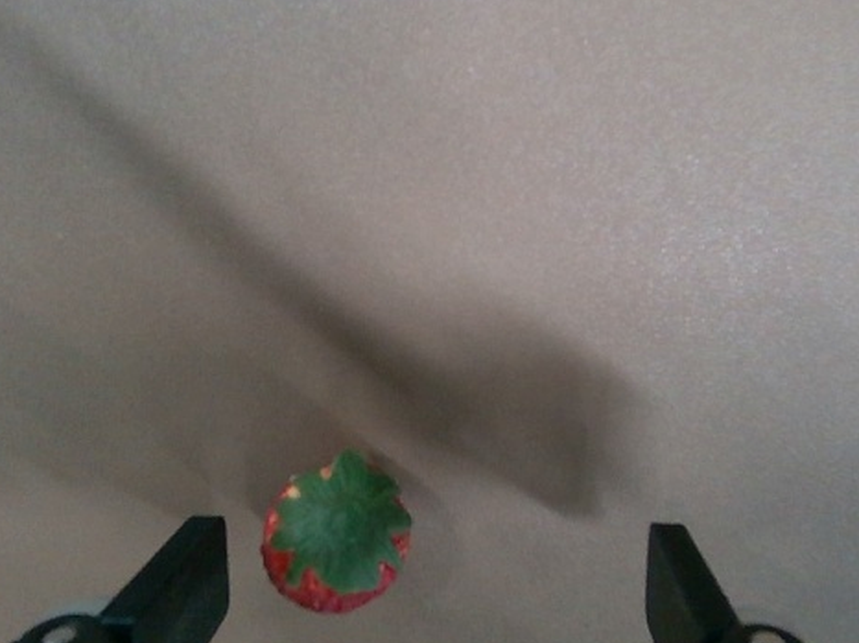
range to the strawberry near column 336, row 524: 14.7 centimetres
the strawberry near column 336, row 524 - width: 3.0 centimetres
